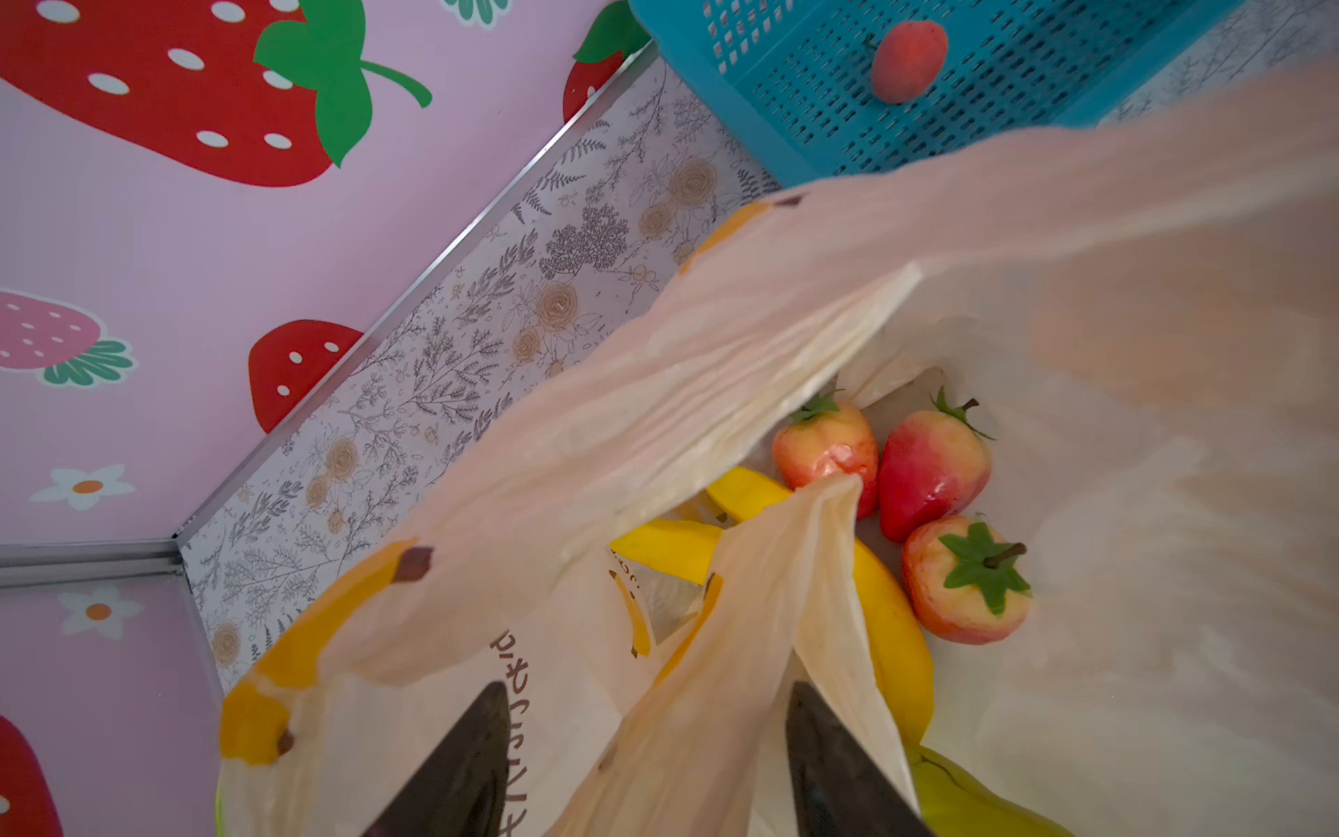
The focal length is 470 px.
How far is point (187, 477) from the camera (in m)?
0.500
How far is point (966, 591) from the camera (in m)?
0.233
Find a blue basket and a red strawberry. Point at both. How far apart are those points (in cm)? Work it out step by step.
Blue basket: pixel (1048, 62), depth ≈ 31.2 cm
Red strawberry: pixel (304, 347), depth ≈ 47.1 cm
Offset across the image ≈ 63.1 cm
Depth offset = 47.1 - 31.2 = 15.9 cm
Total distance = √(offset across the image² + depth offset²) = √(63.1² + 15.9²) = 65.1 cm
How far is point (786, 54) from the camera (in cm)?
37.4
